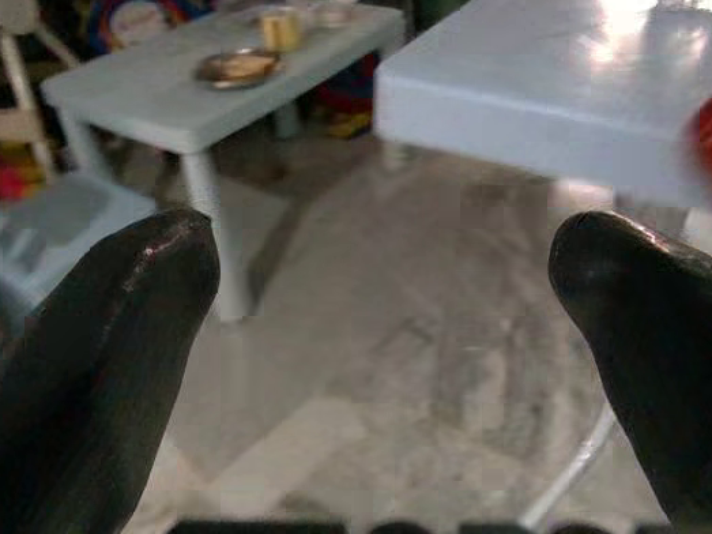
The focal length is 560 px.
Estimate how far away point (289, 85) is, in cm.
108.6
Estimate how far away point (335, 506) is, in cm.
86.6
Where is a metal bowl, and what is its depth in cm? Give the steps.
Location: (240, 70)
Edge pixels: (196, 73), (281, 64)
Size in the image = √((281 − 196)² + (73 − 64)²) = 85 px
Actual size ≈ 16.4 cm
Distance = focal length × actual size / size in the image = 560 × 16.4 / 85 = 108.0 cm
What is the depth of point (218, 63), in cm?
109.5
